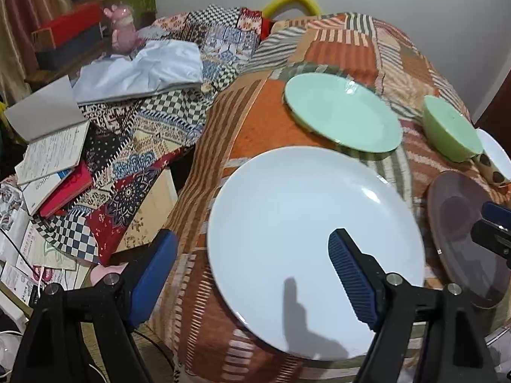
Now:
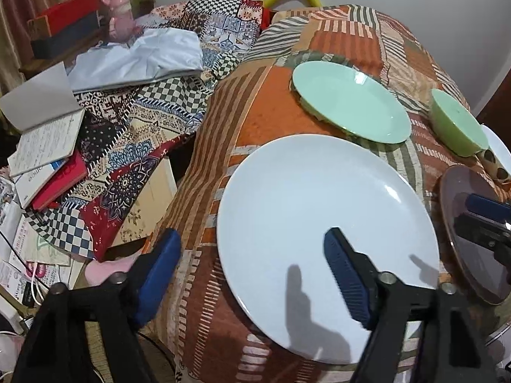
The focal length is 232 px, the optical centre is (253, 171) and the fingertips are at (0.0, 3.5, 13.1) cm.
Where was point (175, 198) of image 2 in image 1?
[175, 207]
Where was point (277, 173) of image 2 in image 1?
[266, 184]
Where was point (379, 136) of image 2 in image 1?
[369, 146]
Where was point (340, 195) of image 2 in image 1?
[328, 204]
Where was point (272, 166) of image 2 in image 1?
[261, 177]
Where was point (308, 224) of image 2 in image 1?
[299, 233]
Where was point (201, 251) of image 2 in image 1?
[196, 255]
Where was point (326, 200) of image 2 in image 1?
[314, 209]
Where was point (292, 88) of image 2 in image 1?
[284, 101]
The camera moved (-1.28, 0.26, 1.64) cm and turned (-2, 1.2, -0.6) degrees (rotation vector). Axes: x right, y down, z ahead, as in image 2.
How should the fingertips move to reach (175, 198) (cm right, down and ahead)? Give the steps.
Match in image 1: (175, 207)
Lens distortion: small
With the camera's turn undone = (175, 207) rotated by (2, -1.2, 0.6) degrees = (170, 198)
Shift in x = 170 − 175 = -5 px, too small to triangulate
Depth by eye ≈ 29.0 cm
Right of the camera ≈ -10.2 cm
Down from the camera ≈ 3.6 cm
From the fingertips = (right, down, depth) − fingertips = (-10.2, 3.6, 29.0) − (0.0, 3.5, 13.1) = (-10.2, 0.1, 15.9) cm
Between the fingers? no
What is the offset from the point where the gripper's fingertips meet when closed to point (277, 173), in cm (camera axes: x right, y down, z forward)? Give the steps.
Match in image 1: (266, 184)
Lens distortion: small
With the camera's turn undone = (266, 184) rotated by (2, -1.2, 0.6) degrees = (261, 176)
Shift in x = 261 − 277 = -16 px
Pixels from centre = 261 − 253 = 8 px
Depth = (focal length × move right − pixels from centre × move ahead) ÷ shift = (232 × (-1.28) − 8 × 1.64) ÷ (-16) = (-296.96 − 13.12) ÷ (-16) = -310.08 ÷ (-16) = 19.4 cm
Right of the camera = (x − centre x) × depth ÷ focal length = (277 − 253) × 19.4 ÷ 232 = 2.0 cm
Down from the camera = (y − centre y) × depth ÷ focal length = (173 − 171) × 19.4 ÷ 232 = 0.2 cm
From the fingertips = (right, down, depth) − fingertips = (2.0, 0.2, 19.4) − (0.0, 3.5, 13.1) = (2.0, -3.3, 6.3) cm
Between the fingers? no
